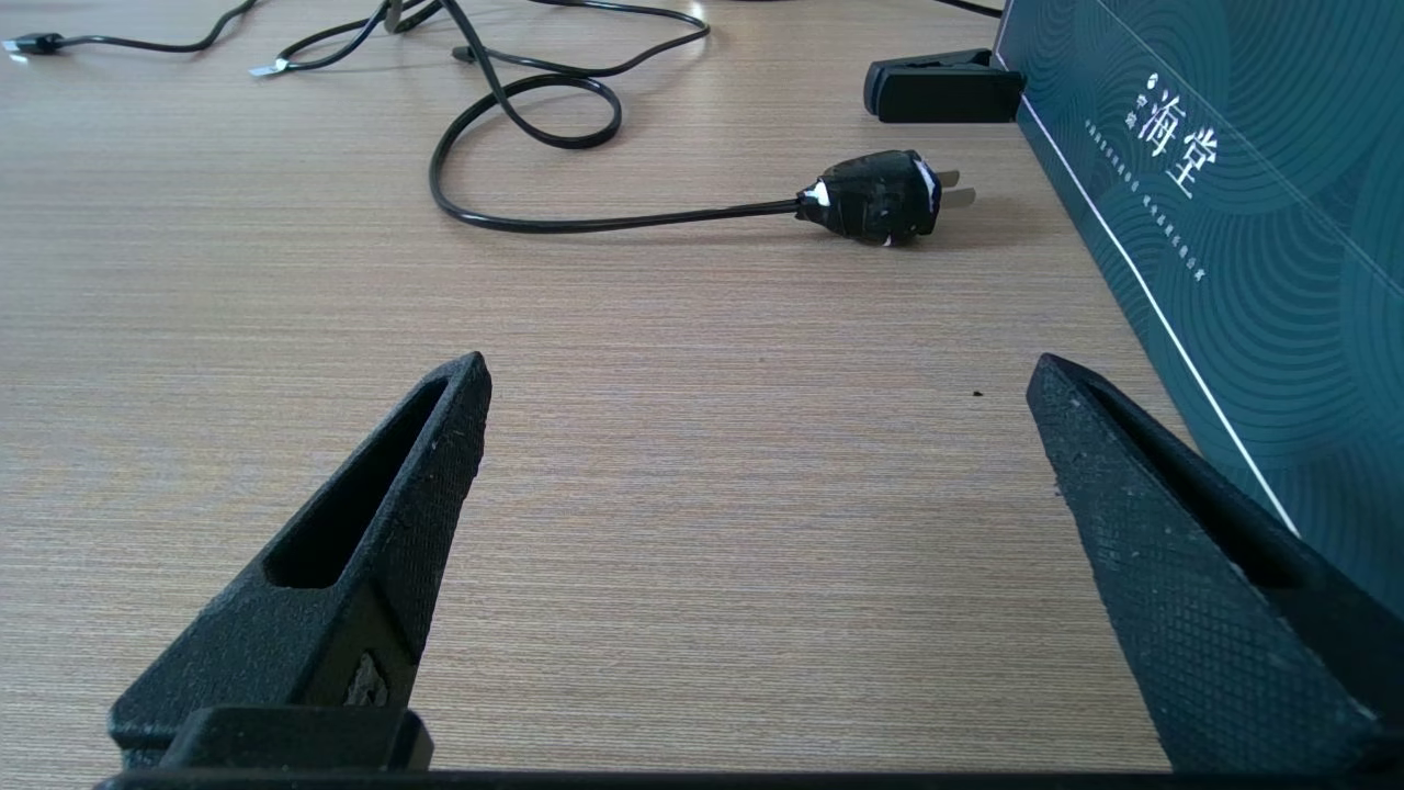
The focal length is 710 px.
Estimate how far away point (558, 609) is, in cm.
15.1
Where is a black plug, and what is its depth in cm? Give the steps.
Pixel: (874, 195)
Endpoints: (824, 172), (936, 217)
Size in the image = √((936 - 824)² + (217 - 172)²) = 121 px
Actual size ≈ 3.8 cm
Depth = focal length × actual size / size in the image = 710 × 3.8 / 121 = 22.3 cm
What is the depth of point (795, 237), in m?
0.243
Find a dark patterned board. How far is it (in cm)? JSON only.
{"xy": [1211, 113], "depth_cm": 17.1}
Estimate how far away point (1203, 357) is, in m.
0.170
